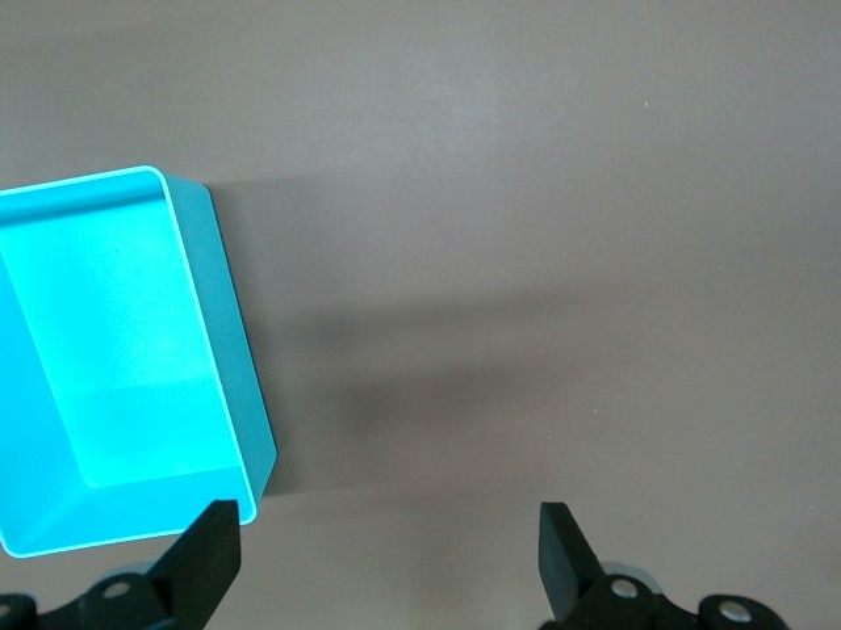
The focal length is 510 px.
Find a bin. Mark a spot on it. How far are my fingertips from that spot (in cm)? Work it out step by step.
Where the fingertips would meet: pixel (392, 513), depth ≈ 16.4 cm
Bin: pixel (117, 356), depth ≈ 52.8 cm
Forward = object depth - fingertip depth = 52.8 - 16.4 = 36.4 cm
Right of the fingertips ≈ -31.0 cm
Down from the fingertips ≈ -2.5 cm
Straight-line distance = √(forward² + right² + down²) = √(36.4² + (-31.0)² + (-2.5)²) = 47.9 cm
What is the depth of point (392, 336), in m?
0.53
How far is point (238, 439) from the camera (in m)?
0.43
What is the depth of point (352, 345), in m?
0.53
